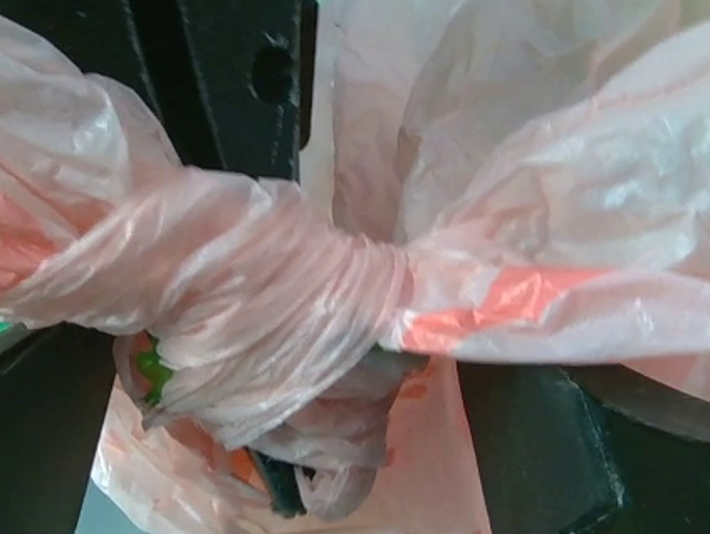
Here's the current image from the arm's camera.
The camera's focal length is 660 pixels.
### Is point (700, 408) out past 49 mm from the camera? (yes/no)
yes

### Between point (363, 390) and point (370, 460), what's the distance?
about 14 mm

### What depth would a depth sensor at the camera report for point (370, 460)?
about 120 mm

